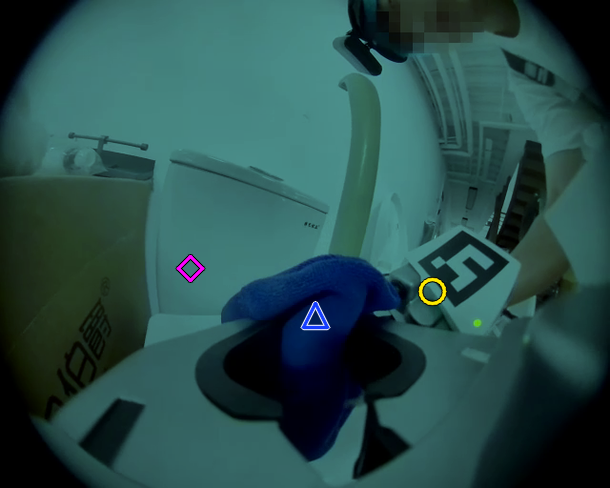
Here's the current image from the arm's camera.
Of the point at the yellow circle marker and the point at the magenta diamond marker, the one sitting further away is the point at the magenta diamond marker.
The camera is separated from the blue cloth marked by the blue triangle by 7.4 cm.
